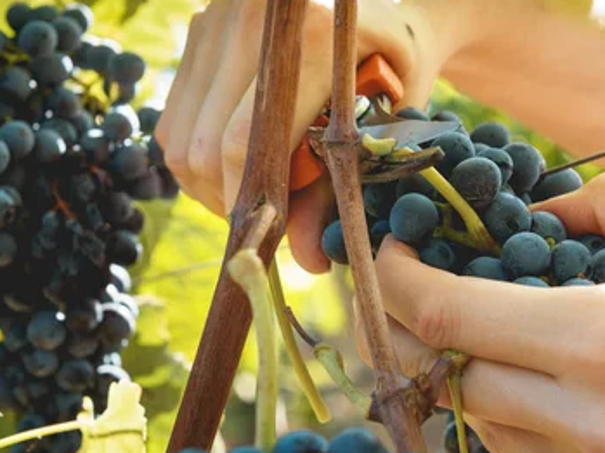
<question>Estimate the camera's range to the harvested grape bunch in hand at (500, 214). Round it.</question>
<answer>49 centimetres</answer>
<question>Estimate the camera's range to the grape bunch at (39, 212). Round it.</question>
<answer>66 centimetres</answer>
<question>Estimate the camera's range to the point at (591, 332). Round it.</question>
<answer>45 centimetres</answer>
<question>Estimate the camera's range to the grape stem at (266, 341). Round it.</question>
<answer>39 centimetres</answer>
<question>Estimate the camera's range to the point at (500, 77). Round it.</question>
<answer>77 centimetres</answer>
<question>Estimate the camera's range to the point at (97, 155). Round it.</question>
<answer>66 centimetres</answer>
